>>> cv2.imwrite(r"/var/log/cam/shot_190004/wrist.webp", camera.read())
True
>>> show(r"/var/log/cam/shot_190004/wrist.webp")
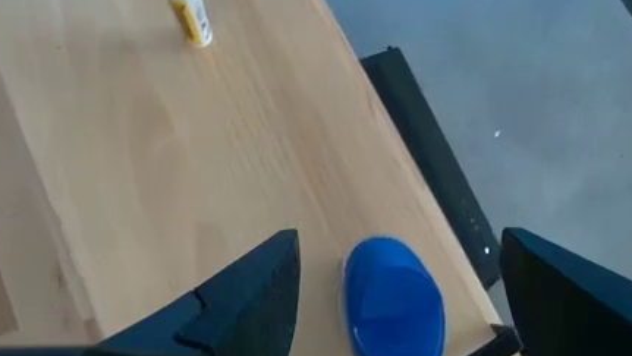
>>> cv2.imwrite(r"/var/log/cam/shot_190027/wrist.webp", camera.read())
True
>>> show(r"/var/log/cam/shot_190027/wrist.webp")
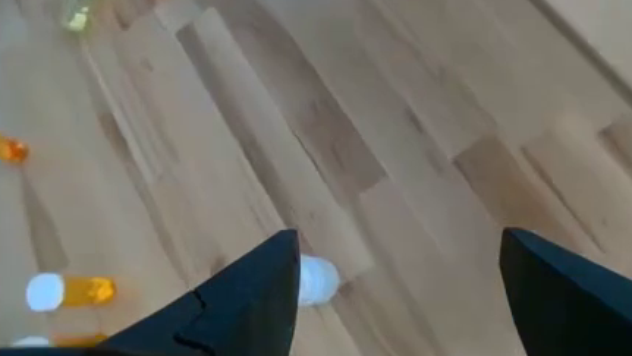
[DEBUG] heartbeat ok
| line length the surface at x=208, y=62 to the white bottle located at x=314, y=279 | 21.8cm. |
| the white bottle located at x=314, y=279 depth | 33.3cm. |
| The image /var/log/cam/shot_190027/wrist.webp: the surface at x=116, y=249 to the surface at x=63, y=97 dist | 16.4cm. |
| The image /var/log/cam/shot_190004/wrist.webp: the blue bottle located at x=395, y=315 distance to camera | 18.9cm. |
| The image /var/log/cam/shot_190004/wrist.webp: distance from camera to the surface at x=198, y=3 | 27.7cm. |
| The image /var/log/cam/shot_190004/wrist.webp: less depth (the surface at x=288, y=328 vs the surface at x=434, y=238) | The surface at x=288, y=328. |
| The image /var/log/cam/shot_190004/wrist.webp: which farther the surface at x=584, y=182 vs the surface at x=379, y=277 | The surface at x=584, y=182. |
